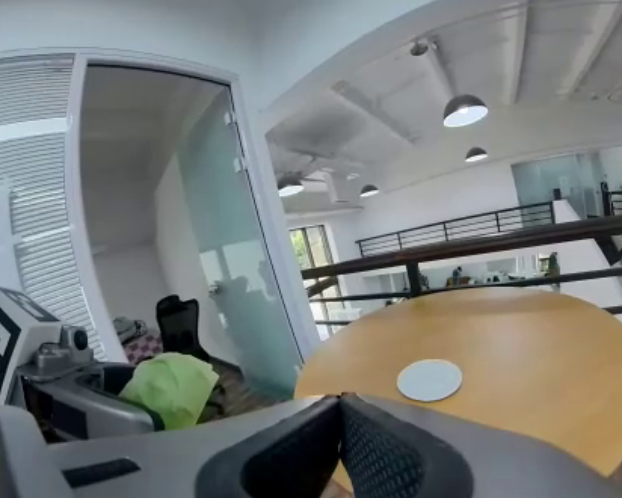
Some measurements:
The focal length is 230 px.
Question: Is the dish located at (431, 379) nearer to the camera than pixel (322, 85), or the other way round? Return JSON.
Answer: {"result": "dish located at (431, 379)"}

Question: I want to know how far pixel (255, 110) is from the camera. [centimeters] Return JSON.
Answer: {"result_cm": 152}

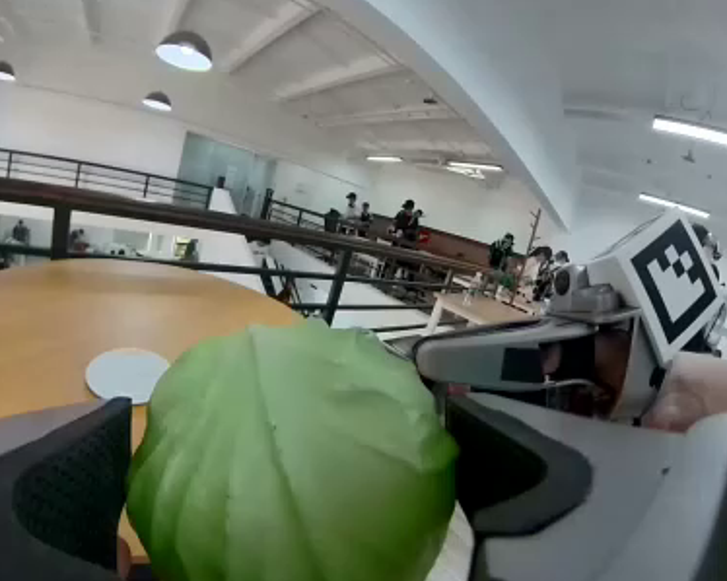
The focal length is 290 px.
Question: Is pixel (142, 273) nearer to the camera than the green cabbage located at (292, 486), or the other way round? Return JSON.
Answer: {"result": "green cabbage located at (292, 486)"}

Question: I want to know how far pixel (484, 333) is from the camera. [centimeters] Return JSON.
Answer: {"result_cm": 19}

